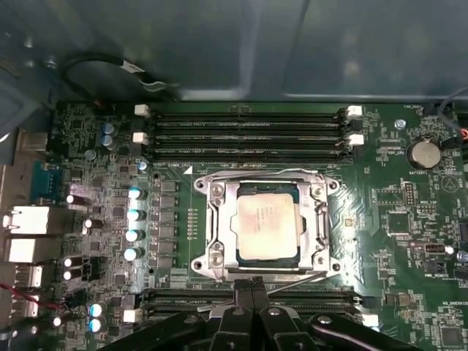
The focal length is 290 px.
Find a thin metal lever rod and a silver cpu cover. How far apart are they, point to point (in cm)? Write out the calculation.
Thin metal lever rod: at (306, 280), depth ≈ 19.3 cm
Silver cpu cover: at (220, 219), depth ≈ 19.7 cm
Offset in the image plane ≈ 7.0 cm
Depth offset = 19.7 - 19.3 = 0.4 cm
Total distance = √(offset in the image plane² + depth offset²) = √(7.0² + 0.4²) = 7.0 cm
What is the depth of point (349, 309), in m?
0.186
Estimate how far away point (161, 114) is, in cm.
21.1
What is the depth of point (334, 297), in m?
0.191
